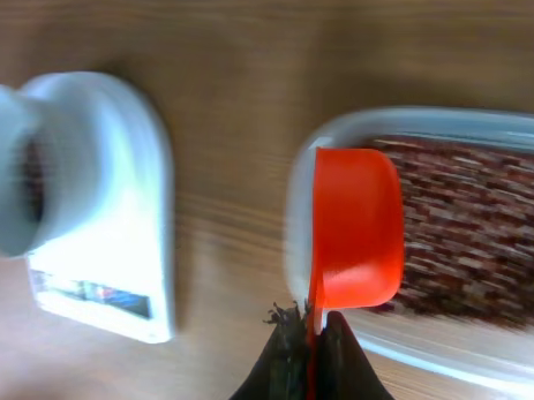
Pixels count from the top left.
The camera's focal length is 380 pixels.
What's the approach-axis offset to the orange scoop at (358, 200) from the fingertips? 2.6 cm
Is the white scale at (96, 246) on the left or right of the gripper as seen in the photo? left
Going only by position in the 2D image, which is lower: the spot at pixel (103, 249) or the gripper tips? the gripper tips
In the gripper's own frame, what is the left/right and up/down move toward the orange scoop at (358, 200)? right by 1.1 cm / up by 2.4 cm
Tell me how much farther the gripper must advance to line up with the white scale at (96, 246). 19.1 cm
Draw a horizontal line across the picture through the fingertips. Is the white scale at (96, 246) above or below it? above
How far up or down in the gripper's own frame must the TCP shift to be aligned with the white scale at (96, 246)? down by 10.0 cm
